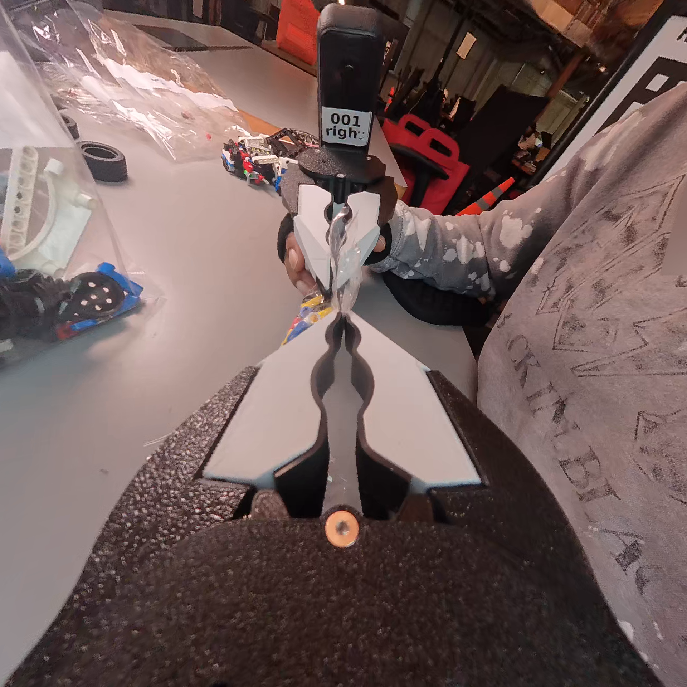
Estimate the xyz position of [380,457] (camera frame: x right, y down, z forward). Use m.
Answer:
(0.009, 0.027, 0.068)

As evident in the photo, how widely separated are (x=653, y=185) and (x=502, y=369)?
0.613ft

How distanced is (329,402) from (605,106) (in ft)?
2.47

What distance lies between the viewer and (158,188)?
34.6 centimetres

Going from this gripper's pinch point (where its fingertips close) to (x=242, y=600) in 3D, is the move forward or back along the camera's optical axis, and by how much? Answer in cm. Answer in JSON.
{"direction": "back", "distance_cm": 10.9}

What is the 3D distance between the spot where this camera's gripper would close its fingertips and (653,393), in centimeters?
21.7

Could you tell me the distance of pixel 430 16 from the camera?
180.66 inches

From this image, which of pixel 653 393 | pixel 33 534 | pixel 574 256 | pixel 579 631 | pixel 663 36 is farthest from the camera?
pixel 663 36

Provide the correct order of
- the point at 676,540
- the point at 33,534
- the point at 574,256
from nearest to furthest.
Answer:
the point at 33,534, the point at 676,540, the point at 574,256

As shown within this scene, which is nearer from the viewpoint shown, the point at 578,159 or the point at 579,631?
the point at 579,631

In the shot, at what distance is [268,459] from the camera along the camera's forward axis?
6.8cm

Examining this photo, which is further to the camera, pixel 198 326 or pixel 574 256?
pixel 574 256

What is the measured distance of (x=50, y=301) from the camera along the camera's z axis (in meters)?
0.17

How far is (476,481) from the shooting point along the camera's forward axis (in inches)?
2.52

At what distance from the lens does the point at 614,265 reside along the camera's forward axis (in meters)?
0.23

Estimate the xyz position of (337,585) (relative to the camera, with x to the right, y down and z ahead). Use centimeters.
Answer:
(-0.1, 3.8, 4.5)

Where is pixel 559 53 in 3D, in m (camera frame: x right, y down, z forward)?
(3.446, -4.628, 4.599)

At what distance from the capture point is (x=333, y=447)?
0.21 m

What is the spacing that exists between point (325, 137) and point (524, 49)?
7.05 m

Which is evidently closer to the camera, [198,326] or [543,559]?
[543,559]

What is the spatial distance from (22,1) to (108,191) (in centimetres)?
31.5

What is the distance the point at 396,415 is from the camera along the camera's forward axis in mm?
79

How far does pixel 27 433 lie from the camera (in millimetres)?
153

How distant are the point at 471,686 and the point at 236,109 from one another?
73.1 centimetres

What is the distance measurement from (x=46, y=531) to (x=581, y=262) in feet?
1.33

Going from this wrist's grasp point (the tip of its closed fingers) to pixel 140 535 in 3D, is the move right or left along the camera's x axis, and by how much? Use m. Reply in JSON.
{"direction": "left", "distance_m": 0.038}

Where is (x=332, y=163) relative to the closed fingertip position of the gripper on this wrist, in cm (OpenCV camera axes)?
(-0.9, -13.3, 8.3)
